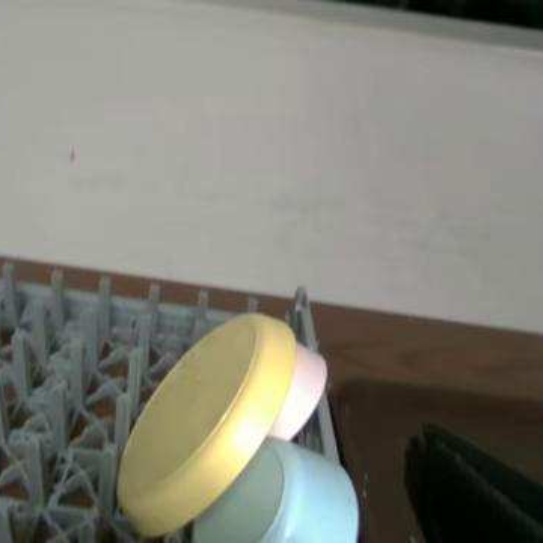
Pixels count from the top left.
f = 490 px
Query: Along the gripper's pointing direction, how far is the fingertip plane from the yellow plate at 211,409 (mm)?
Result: 175 mm
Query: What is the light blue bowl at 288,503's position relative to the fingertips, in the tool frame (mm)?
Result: 51 mm right / 181 mm down / 131 mm forward
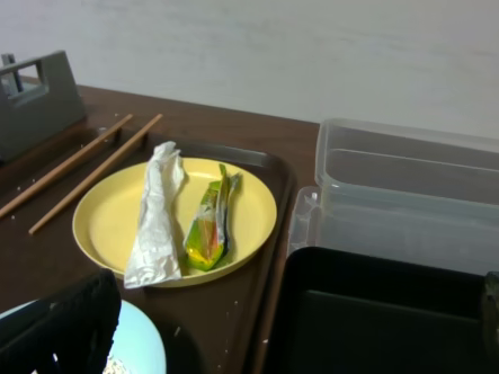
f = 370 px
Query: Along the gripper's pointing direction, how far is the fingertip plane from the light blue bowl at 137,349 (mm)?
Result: 77 mm
